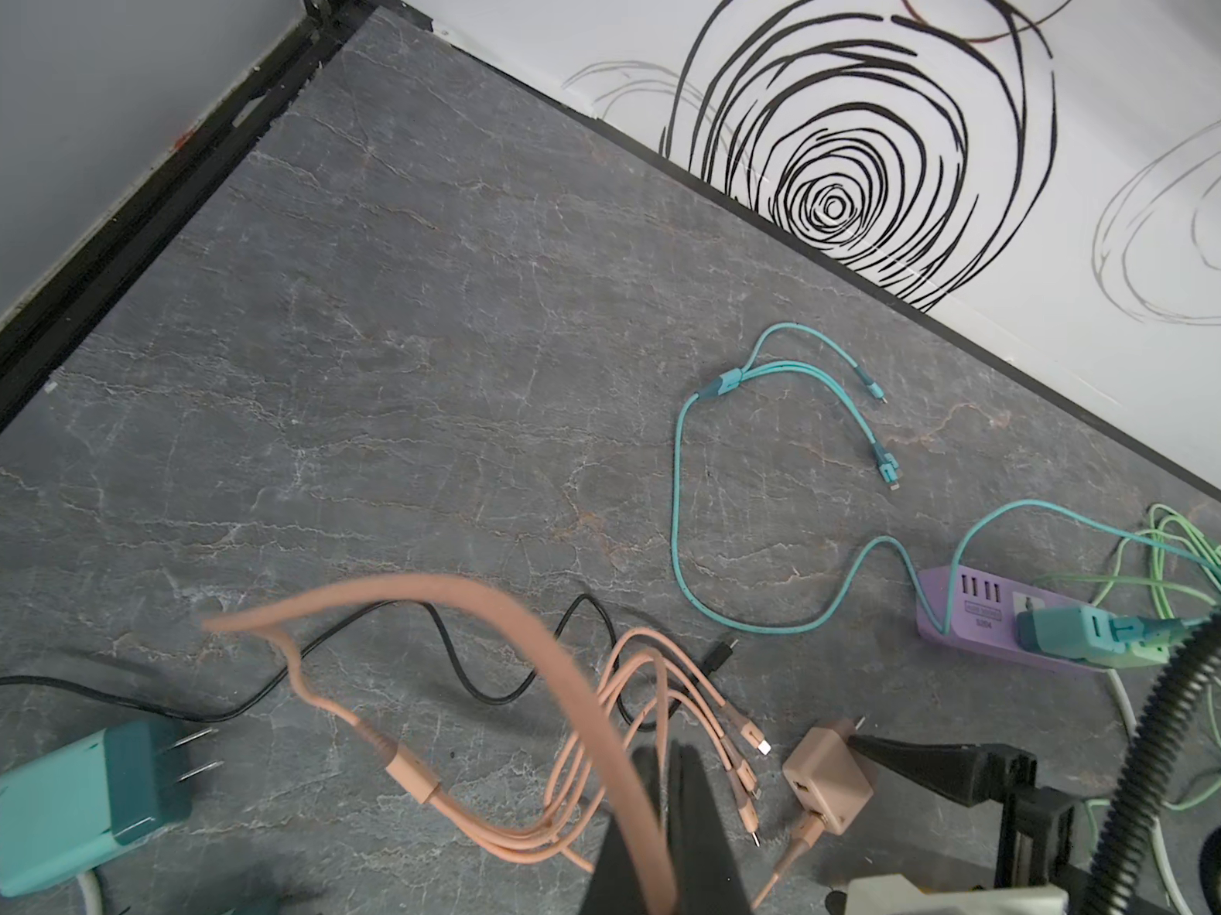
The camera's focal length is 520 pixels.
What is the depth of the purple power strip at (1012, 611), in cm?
37.1
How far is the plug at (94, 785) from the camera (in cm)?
18.6
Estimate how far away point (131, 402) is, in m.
0.254
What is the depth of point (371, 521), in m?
0.276
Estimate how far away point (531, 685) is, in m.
0.280
